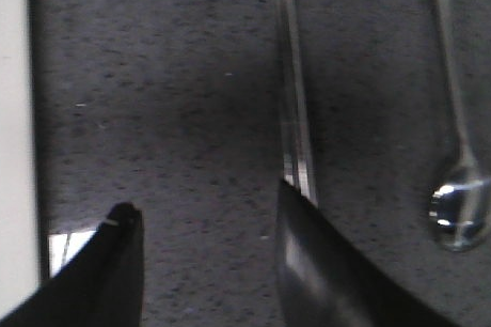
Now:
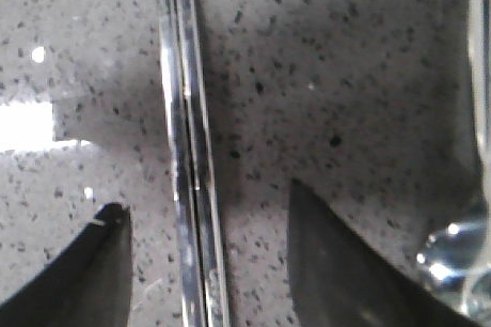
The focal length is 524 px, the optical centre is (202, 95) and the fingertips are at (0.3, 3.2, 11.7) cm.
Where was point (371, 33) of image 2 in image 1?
[392, 78]
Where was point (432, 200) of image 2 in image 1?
[435, 172]
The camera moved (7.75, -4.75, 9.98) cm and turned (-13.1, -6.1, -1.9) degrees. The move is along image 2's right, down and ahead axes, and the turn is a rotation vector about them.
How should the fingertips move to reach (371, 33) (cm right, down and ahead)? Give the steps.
In image 1: (392, 78)
Lens distortion: small
With the camera's turn undone = (392, 78) rotated by (13.1, 6.1, 1.9) degrees = (469, -41)
Disparity in x = 469 - 371 = 98 px
Pixels from centre = 469 - 202 = 267 px
Depth = (focal length * move right - pixels from centre * move ahead) / disparity = (524 * 7.75 - 267 * 9.98) / 98 = (4061 - 2664.66) / 98 = 1396.34 / 98 = 14.2 cm
Right of the camera = (x - centre x) * depth / focal length = (371 - 202) * 14.2 / 524 = 4.6 cm
Down from the camera = (y - centre y) * depth / focal length = (33 - 95) * 14.2 / 524 = -1.7 cm
Offset = (right, down, depth) - fingertips = (4.6, -1.7, 14.2) - (0.3, 3.2, 11.7) = (4.3, -4.9, 2.5) cm
Would the fingertips close on that exact spot? no
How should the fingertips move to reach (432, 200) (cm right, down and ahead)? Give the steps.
In image 1: (435, 172)
Lens distortion: small
With the camera's turn undone = (435, 172) rotated by (13.1, 6.1, 1.9) degrees = (502, 61)
Disparity in y = 61 - 200 = -139 px
Pixels from centre = 61 - 95 = -34 px
Depth = (focal length * move down - pixels from centre * move ahead) / disparity = (524 * (-4.75) - (-34) * 9.98) / (-139) = (-2489 - (-339.32)) / (-139) = -2149.68 / (-139) = 15.5 cm
Right of the camera = (x - centre x) * depth / focal length = (432 - 202) * 15.5 / 524 = 6.8 cm
Down from the camera = (y - centre y) * depth / focal length = (200 - 95) * 15.5 / 524 = 3.1 cm
Offset = (right, down, depth) - fingertips = (6.8, 3.1, 15.5) - (0.3, 3.2, 11.7) = (6.5, -0.1, 3.8) cm
Would the fingertips close on that exact spot? no
